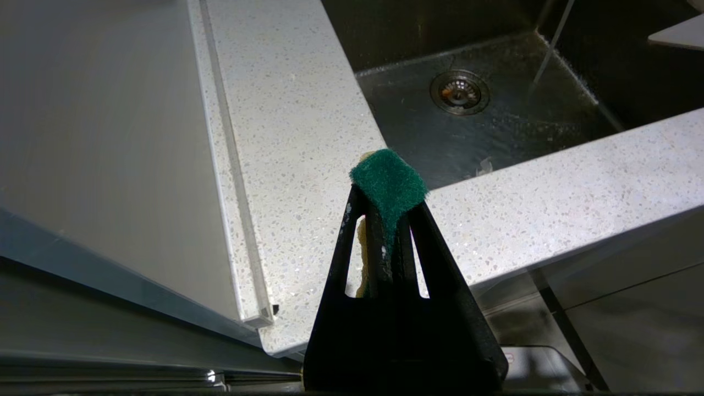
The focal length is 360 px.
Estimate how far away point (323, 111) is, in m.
0.41
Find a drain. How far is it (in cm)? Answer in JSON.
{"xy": [458, 88], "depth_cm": 72.0}
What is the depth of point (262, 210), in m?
0.35
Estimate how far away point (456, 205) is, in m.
0.34
